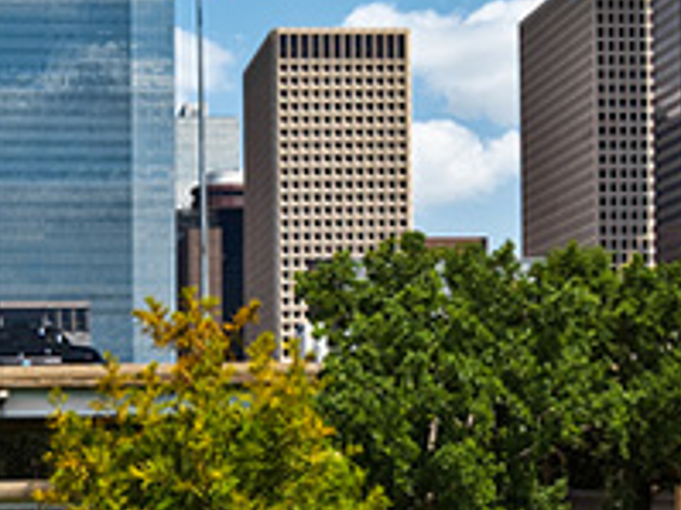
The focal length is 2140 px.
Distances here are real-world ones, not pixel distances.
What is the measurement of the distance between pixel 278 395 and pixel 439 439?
116 feet

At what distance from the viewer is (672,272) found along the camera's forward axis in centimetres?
6580

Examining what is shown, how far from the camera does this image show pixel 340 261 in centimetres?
5980

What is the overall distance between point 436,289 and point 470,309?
1109 mm

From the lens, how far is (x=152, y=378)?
19.9 meters

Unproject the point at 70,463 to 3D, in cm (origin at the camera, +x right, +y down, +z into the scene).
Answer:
(-256, 198, 2018)

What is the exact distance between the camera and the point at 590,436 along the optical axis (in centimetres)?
6292

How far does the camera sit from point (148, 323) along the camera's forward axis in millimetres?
21573

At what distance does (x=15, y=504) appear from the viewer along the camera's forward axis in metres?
72.1

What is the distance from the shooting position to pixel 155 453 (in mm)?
19801

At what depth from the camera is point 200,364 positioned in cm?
2041

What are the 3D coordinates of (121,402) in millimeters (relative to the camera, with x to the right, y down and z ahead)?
(-2203, 1475, 21401)

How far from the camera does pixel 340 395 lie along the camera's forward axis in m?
51.8

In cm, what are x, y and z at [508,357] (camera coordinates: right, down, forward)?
(435, 267, 5705)

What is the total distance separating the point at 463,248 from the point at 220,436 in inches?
1687

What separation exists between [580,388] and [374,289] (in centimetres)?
602
